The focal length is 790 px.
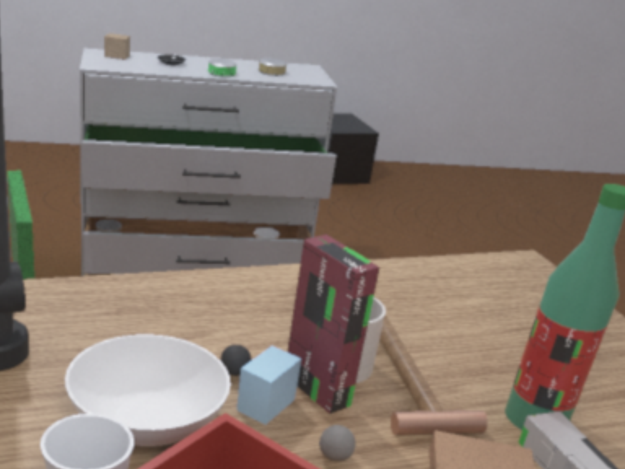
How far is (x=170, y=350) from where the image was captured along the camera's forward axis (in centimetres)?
92.8

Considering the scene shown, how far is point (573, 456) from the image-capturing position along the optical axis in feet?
2.82

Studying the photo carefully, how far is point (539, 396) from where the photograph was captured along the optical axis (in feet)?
3.06

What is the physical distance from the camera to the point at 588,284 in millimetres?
878

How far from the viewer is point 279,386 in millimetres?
891

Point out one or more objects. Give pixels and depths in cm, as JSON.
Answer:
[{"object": "cup", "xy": [85, 451], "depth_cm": 74.7}, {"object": "box", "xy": [267, 385], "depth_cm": 87.3}]

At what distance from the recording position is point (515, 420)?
96.4cm

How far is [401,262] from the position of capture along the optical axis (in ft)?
4.42

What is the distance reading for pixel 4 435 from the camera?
80.9 centimetres
